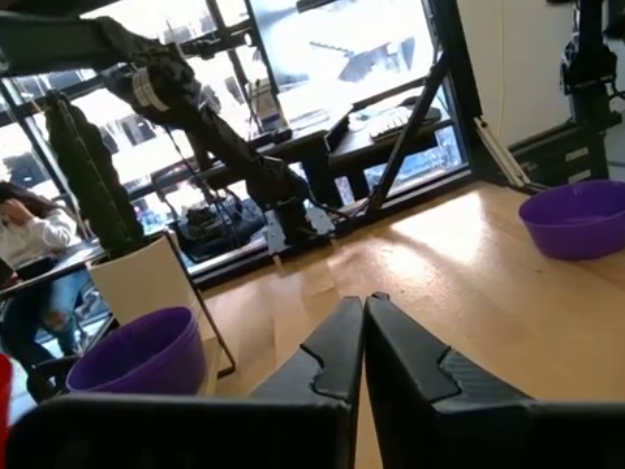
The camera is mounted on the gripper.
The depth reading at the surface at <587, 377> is 30.8 cm.
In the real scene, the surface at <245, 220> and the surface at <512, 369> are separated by 239.2 cm, point to point.
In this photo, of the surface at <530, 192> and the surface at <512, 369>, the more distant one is the surface at <530, 192>.
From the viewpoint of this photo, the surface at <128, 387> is 35.0 cm away.
